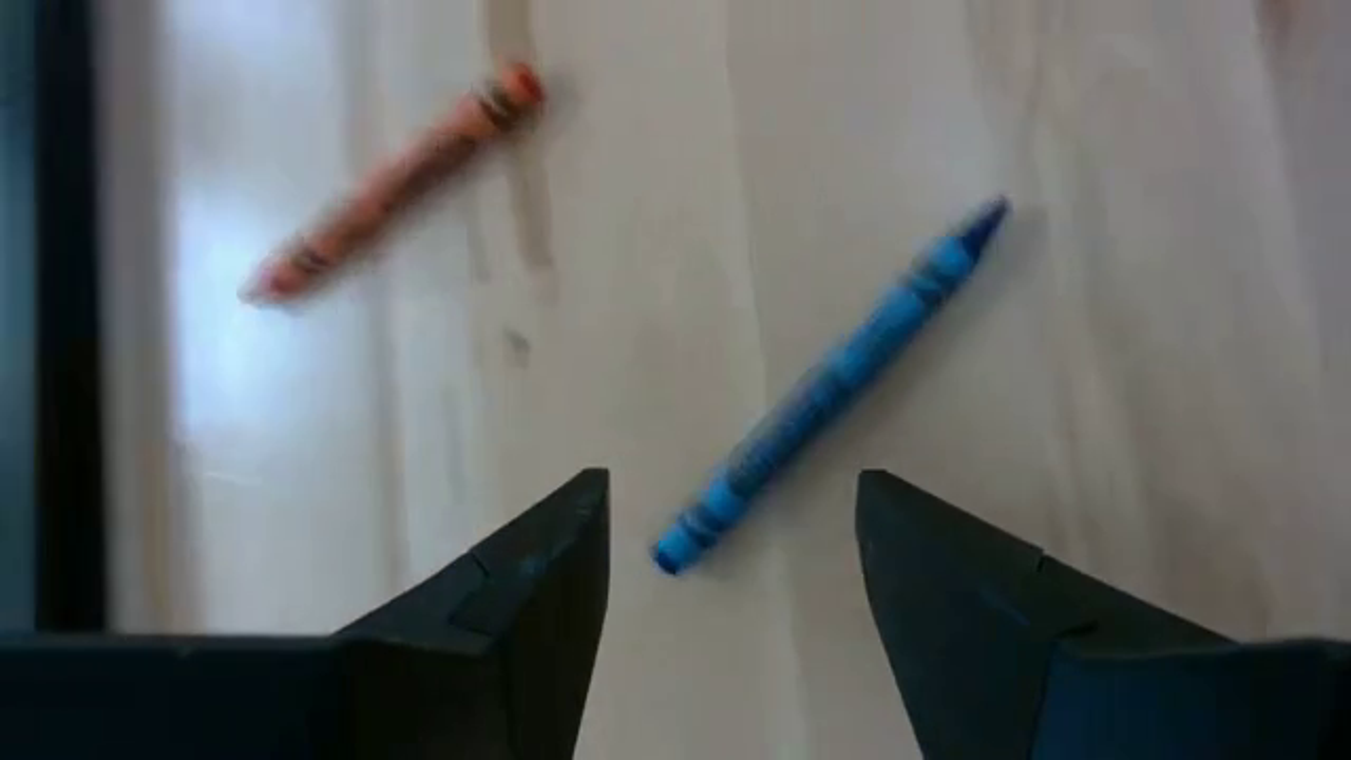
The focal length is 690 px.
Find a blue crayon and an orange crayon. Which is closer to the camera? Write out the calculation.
Blue crayon: pixel (824, 393), depth ≈ 12.8 cm
Orange crayon: pixel (499, 104), depth ≈ 15.6 cm
Comparison: 12.8 < 15.6
Answer: blue crayon
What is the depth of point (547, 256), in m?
0.154
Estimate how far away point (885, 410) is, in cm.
13.0
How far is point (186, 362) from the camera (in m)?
0.185
